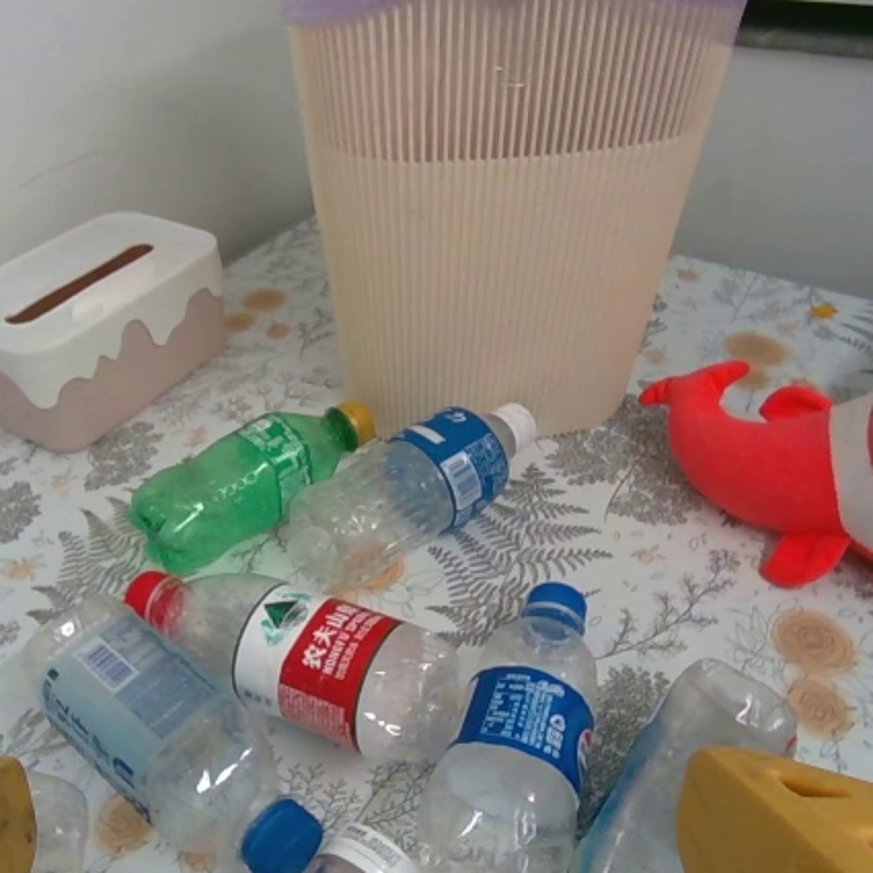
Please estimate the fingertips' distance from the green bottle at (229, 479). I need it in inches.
14.6 inches
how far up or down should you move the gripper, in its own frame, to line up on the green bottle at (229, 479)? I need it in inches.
down: 4.6 inches
